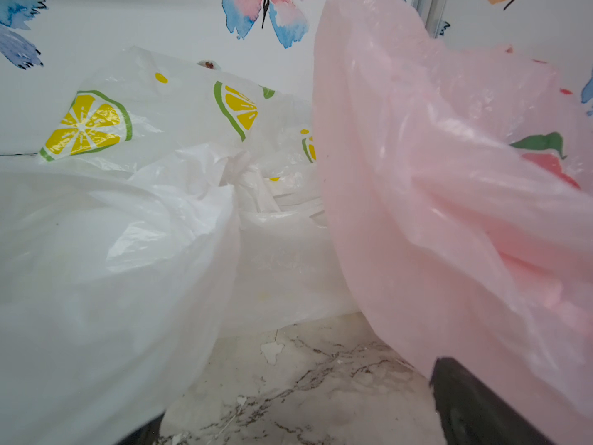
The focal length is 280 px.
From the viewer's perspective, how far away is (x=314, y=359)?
0.194 m

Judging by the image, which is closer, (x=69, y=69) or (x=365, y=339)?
(x=365, y=339)

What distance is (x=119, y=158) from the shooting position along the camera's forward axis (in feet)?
0.697

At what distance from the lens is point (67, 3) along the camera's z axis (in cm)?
32.5

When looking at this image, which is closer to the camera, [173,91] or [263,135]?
[173,91]

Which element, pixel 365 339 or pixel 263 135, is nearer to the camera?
pixel 365 339

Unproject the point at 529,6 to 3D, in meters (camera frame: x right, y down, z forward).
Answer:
(0.266, -0.231, 0.319)

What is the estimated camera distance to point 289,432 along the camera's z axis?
0.162 meters

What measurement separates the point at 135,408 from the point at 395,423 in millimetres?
153

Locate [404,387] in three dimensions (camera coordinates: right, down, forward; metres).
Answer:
(0.070, 0.100, 0.185)

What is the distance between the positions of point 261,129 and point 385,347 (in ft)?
0.712

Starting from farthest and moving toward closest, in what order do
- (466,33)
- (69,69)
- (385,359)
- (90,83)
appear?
(466,33)
(69,69)
(90,83)
(385,359)

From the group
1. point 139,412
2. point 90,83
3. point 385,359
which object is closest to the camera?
point 139,412

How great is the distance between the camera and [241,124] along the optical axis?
27.0 cm

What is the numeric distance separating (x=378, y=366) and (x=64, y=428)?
18.0cm

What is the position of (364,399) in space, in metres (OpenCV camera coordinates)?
(0.043, 0.104, 0.178)

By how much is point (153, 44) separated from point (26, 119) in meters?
0.206

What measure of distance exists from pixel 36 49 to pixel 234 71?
0.244m

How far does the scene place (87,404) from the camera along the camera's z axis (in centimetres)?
14.5

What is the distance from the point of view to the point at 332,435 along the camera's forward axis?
0.163 m

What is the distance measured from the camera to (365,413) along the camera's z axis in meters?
0.172

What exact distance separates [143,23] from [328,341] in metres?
0.415

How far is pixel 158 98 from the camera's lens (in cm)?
24.3
